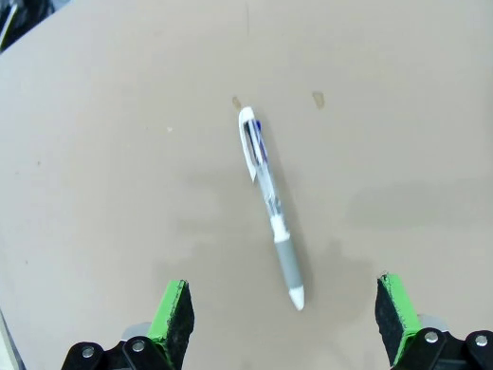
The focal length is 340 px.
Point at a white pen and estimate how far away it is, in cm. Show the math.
Position in the image: (267, 188)
Edges: (244, 108), (298, 310)
Apparent size = √((298 - 244)² + (310 - 108)²) = 209 px
True size ≈ 14.4 cm
Depth = focal length · true size / apparent size = 340 · 14.4 / 209 = 23.4 cm
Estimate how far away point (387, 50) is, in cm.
22.6
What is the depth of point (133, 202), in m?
0.247
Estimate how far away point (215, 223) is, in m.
0.241
